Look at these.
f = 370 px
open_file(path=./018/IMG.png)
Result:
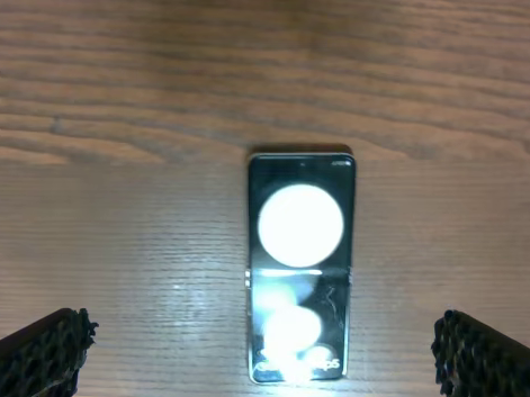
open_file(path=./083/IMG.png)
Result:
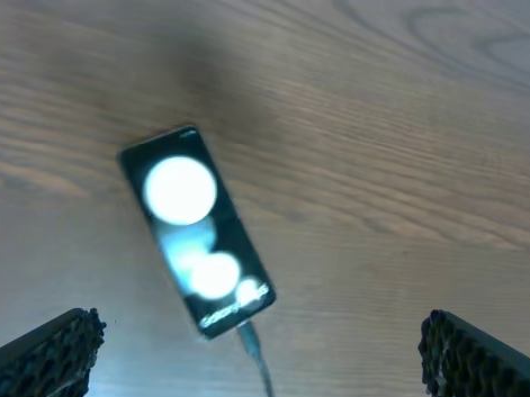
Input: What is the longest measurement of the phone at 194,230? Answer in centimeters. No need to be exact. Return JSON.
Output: {"result_cm": 16}
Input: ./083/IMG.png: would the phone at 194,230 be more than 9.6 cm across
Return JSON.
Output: {"result": false}
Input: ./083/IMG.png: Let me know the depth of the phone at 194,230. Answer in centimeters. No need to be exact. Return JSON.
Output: {"result_cm": 29}
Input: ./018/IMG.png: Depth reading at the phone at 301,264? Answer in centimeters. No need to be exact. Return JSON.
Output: {"result_cm": 24}
